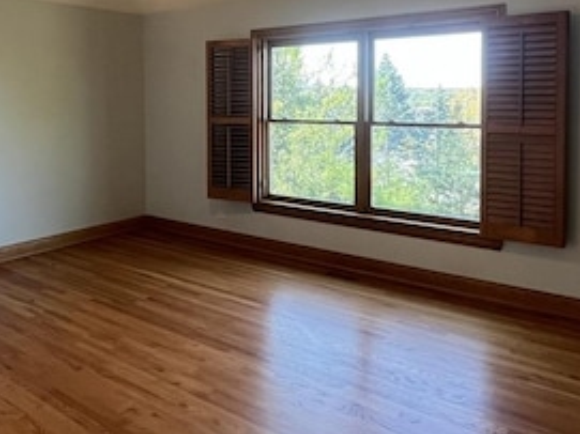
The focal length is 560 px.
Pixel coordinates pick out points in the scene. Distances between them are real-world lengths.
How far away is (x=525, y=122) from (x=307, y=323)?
2.04m

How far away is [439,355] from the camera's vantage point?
363cm

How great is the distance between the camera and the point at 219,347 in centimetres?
360

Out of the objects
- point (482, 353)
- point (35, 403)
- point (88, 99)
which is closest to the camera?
point (35, 403)

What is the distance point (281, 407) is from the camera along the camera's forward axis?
9.81 ft

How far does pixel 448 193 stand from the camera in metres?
4.70

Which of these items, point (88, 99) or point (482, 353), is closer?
point (482, 353)

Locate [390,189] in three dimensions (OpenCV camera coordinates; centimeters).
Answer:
(82, -28, 496)

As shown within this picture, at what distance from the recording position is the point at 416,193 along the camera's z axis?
485 centimetres

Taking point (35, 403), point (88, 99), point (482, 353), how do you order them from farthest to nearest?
point (88, 99) → point (482, 353) → point (35, 403)

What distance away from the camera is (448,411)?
304 centimetres

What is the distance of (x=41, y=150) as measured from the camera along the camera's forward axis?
5.33 m

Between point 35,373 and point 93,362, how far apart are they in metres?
0.32

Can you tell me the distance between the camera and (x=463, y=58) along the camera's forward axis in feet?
14.5

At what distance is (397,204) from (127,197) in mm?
3066

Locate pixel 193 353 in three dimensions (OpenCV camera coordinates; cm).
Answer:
(-60, 78, 351)

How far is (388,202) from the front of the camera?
196 inches

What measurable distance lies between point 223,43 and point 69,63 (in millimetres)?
1609

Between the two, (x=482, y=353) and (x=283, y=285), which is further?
(x=283, y=285)

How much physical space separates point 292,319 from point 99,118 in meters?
3.21

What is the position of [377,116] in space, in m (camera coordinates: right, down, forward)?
(0.73, -0.89, 4.88)

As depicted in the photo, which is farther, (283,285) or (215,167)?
(215,167)

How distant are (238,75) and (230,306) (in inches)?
92.1
